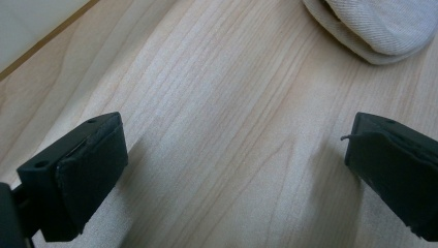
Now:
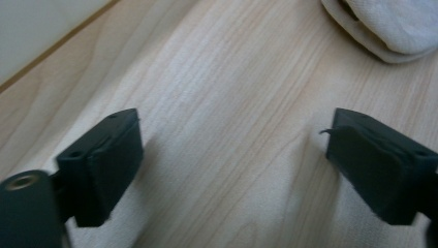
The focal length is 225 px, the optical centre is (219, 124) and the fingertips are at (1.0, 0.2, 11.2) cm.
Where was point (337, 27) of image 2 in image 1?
[319, 28]
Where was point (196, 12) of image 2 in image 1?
[172, 18]
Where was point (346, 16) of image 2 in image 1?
[328, 16]
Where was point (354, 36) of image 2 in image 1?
[338, 38]
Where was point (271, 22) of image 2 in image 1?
[251, 25]
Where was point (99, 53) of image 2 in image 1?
[68, 66]
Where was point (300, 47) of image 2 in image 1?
[281, 50]
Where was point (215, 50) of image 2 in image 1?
[192, 57]
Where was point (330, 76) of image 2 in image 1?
[313, 81]
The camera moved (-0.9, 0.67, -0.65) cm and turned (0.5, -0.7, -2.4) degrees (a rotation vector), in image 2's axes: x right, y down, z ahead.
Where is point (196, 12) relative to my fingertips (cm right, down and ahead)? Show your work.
In image 1: (172, 18)
Lens distortion: small
Without the rotation = (172, 18) rotated by (-0.5, 0.7, 2.4) degrees = (179, 19)
Disparity in x = 179 - 196 = -17 px
Pixels from centre = 179 - 219 = -40 px
Depth = (focal length * move right - pixels from centre * move ahead) / disparity = (225 * (-0.9) - (-40) * (-0.65)) / (-17) = (-202.5 - 26) / (-17) = -228.5 / (-17) = 13.4 cm
Right of the camera = (x - centre x) * depth / focal length = (196 - 219) * 13.4 / 225 = -1.4 cm
Down from the camera = (y - centre y) * depth / focal length = (12 - 124) * 13.4 / 225 = -6.7 cm
From the fingertips = (right, down, depth) - fingertips = (-1.4, -6.7, 13.4) - (1.0, 0.2, 11.2) = (-2.4, -6.9, 2.2) cm
Is that point where the fingertips would close? no
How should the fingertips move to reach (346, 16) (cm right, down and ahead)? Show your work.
In image 1: (328, 16)
Lens distortion: small
Without the rotation = (328, 16) rotated by (-0.5, 0.7, 2.4) degrees = (335, 22)
Disparity in x = 335 - 346 = -11 px
Pixels from centre = 335 - 219 = 116 px
Depth = (focal length * move right - pixels from centre * move ahead) / disparity = (225 * (-0.9) - 116 * (-0.65)) / (-11) = (-202.5 - (-75.4)) / (-11) = -127.1 / (-11) = 11.6 cm
Right of the camera = (x - centre x) * depth / focal length = (346 - 219) * 11.6 / 225 = 6.5 cm
Down from the camera = (y - centre y) * depth / focal length = (16 - 124) * 11.6 / 225 = -5.6 cm
From the fingertips = (right, down, depth) - fingertips = (6.5, -5.6, 11.6) - (1.0, 0.2, 11.2) = (5.5, -5.8, 0.4) cm
Is that point where the fingertips would close? no
